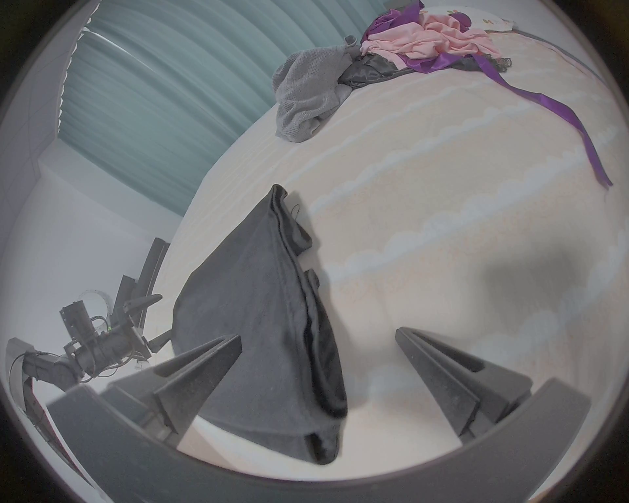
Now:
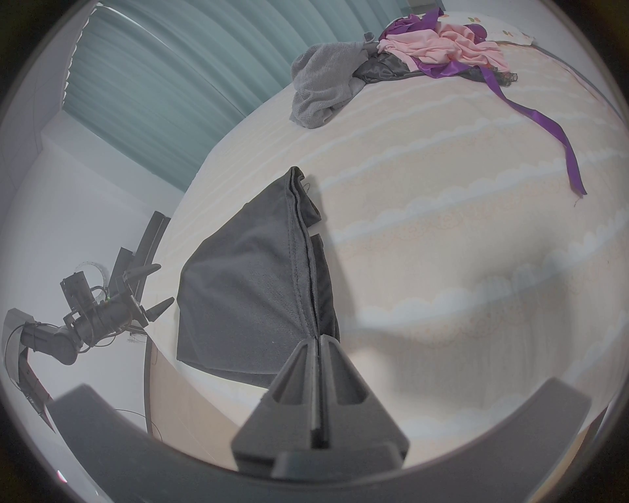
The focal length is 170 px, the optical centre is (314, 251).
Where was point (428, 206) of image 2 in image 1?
[451, 224]
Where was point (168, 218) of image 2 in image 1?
[168, 244]
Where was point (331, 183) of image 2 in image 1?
[324, 203]
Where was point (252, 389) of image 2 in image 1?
[251, 445]
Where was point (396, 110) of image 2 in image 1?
[391, 110]
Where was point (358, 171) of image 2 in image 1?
[356, 185]
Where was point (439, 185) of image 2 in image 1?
[459, 194]
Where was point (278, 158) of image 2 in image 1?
[266, 178]
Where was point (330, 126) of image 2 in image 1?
[319, 137]
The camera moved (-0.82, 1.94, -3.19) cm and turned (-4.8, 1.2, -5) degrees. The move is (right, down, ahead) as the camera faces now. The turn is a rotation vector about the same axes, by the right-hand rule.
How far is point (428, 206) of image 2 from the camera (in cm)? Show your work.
Same point in image 1: (451, 224)
Lens distortion: too large to triangulate
Estimated depth ≈ 11.9 cm
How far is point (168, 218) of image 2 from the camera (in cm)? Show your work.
Same point in image 1: (168, 244)
Lens distortion: too large to triangulate
Estimated depth ≈ 186.5 cm
